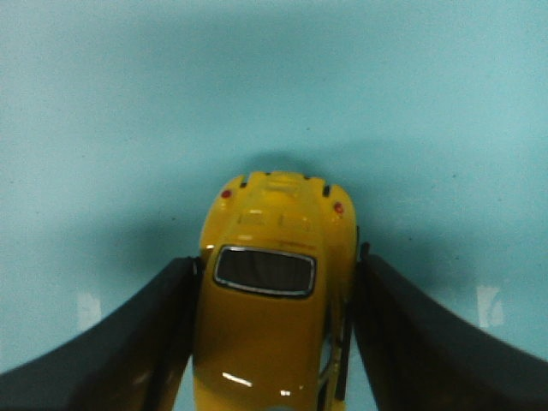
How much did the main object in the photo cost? Can't tell from the photo.
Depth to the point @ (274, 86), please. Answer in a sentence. The point @ (274, 86) sits about 6.5 in away.
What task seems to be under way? A gripper seems to be picking up or placing a toy car.
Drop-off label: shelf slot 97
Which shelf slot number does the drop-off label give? The label gives shelf slot 97.
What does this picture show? A yellow toy car sits between two dark, blurry gripper fingers above a plain light blue surface.
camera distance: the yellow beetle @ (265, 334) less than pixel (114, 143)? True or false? true
